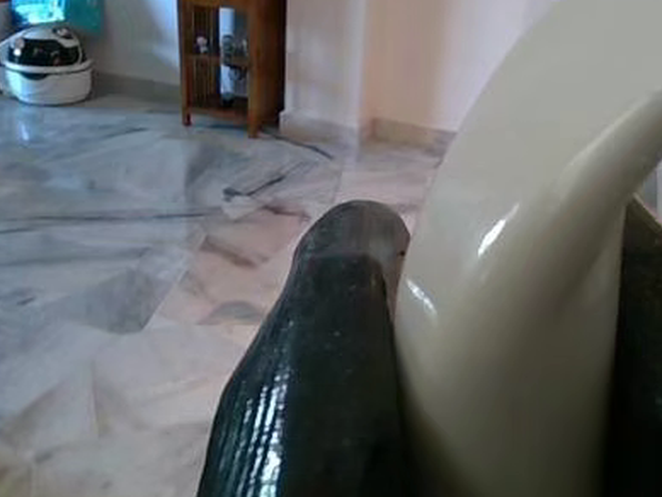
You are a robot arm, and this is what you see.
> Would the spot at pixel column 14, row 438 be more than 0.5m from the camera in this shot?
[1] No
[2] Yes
2
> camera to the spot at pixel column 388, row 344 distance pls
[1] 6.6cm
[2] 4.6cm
1
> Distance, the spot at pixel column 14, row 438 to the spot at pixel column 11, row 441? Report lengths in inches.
0.4in
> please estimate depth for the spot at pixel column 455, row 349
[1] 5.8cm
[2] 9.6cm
1
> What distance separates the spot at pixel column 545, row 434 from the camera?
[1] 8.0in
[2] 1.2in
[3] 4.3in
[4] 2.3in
4
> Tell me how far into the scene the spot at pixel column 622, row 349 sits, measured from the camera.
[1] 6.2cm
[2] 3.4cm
1
